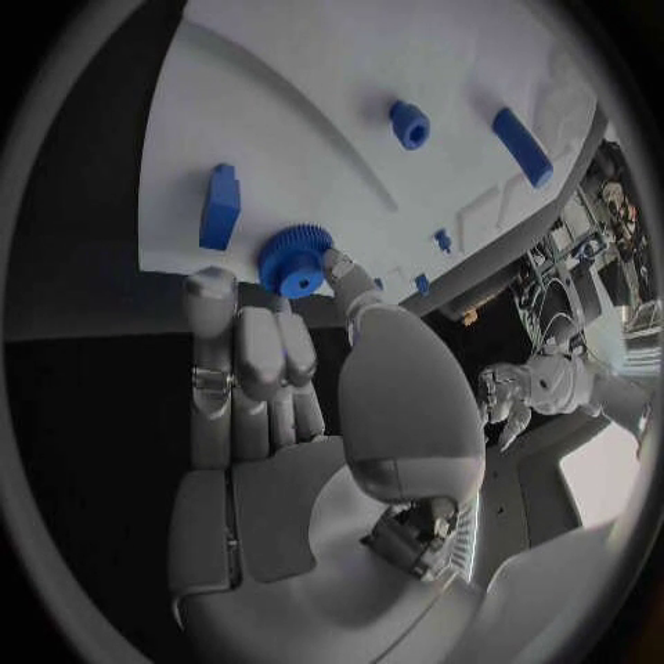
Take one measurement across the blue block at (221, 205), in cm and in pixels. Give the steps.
Actual size ≈ 3.1 cm
Opposite edges: (212, 249), (230, 166)
Size in pixels = √((230 − 212)² + (249 − 166)²) = 85 px
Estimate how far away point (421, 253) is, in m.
0.202
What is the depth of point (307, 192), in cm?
9.2
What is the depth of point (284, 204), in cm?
9.4
